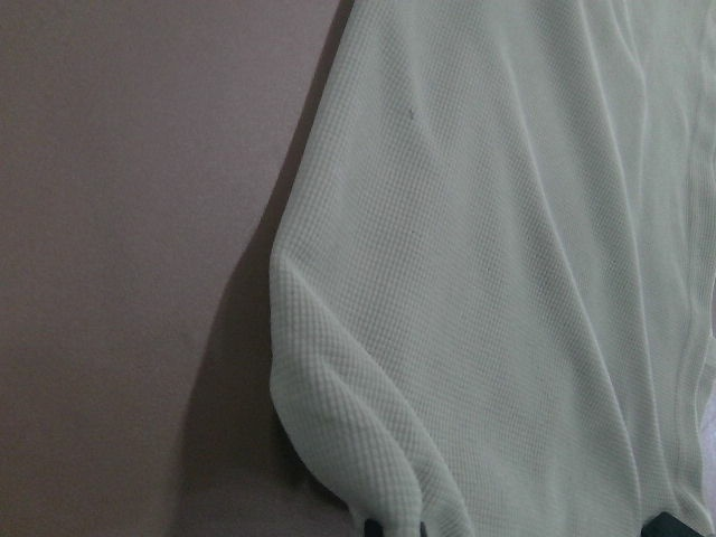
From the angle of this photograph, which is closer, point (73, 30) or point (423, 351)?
point (73, 30)

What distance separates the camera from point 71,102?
14.4 cm

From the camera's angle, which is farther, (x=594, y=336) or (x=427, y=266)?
(x=594, y=336)

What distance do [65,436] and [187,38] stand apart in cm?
12.3

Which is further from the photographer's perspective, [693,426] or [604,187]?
[693,426]

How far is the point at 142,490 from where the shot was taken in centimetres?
14.4

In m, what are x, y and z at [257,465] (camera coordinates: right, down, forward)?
(-0.032, 0.061, 0.164)

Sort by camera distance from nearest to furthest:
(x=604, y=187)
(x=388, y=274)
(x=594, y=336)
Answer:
(x=388, y=274)
(x=594, y=336)
(x=604, y=187)

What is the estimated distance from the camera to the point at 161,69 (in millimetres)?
160

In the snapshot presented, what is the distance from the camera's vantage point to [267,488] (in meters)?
0.165

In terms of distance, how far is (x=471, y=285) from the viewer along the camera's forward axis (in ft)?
0.752

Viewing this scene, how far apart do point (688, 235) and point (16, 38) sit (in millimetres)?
398

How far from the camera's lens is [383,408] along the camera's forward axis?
0.160 meters

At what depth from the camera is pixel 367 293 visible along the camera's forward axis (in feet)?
0.633

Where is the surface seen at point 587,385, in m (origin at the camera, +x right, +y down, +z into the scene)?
(0.120, 0.059, 0.271)

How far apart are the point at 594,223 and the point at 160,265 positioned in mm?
240

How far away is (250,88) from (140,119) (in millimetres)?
40

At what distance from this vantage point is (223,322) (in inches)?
6.41

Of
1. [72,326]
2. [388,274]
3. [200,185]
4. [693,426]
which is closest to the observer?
[72,326]

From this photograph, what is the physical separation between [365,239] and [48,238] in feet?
0.337

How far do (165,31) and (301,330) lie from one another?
102mm

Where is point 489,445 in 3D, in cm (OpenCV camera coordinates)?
(5.6, 7.5, 22.4)

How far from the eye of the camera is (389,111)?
21.1 centimetres
